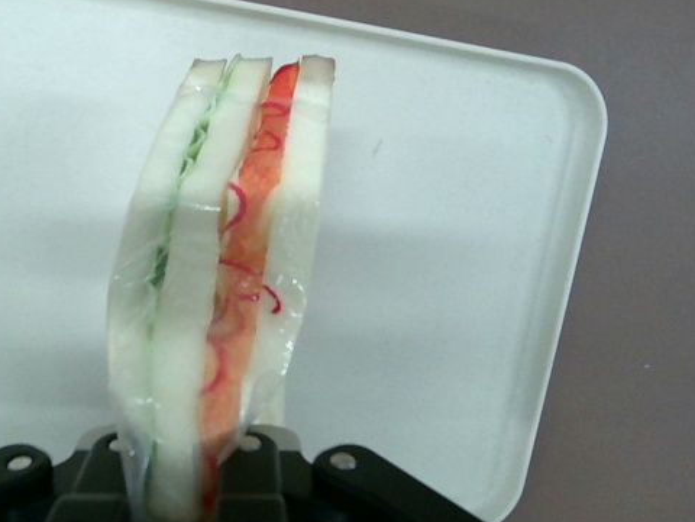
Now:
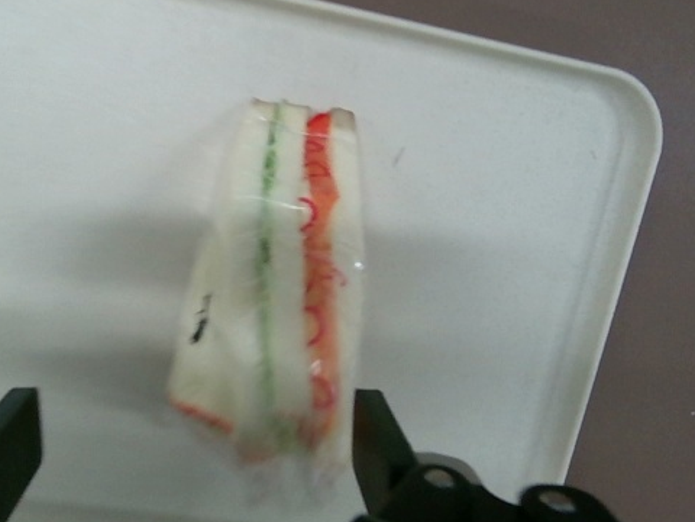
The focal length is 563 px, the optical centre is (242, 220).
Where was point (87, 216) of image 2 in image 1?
[100, 213]
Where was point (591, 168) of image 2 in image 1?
[547, 151]
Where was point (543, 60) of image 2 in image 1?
[500, 56]
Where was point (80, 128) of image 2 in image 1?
[90, 133]
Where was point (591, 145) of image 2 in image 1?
[546, 131]
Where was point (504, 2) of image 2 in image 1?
[463, 6]
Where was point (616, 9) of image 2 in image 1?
[561, 9]
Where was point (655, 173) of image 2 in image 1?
[603, 153]
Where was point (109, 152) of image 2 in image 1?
[117, 154]
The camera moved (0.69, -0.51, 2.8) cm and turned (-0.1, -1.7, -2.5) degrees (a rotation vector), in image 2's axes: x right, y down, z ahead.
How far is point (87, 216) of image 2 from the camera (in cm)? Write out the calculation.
In image 1: (100, 213)
Lens distortion: small
Corrected for the turn = (100, 213) rotated by (0.1, 1.7, 2.5) degrees = (118, 206)
Disparity in x = 118 − 87 = 31 px
Pixels from centre = 118 − 242 = -124 px
Depth = (focal length × move right − pixels from centre × move ahead) ÷ disparity = (563 × 0.69 − (-124) × 2.8) ÷ 31 = (388.47 − (-347.2)) ÷ 31 = 735.67 ÷ 31 = 23.7 cm
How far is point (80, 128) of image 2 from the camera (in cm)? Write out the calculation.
In image 1: (90, 133)
Lens distortion: small
Corrected for the turn = (90, 133) rotated by (0.1, 1.7, 2.5) degrees = (112, 127)
Disparity in x = 112 − 80 = 32 px
Pixels from centre = 112 − 242 = -130 px
Depth = (focal length × move right − pixels from centre × move ahead) ÷ disparity = (563 × 0.69 − (-130) × 2.8) ÷ 32 = (388.47 − (-364)) ÷ 32 = 752.47 ÷ 32 = 23.5 cm
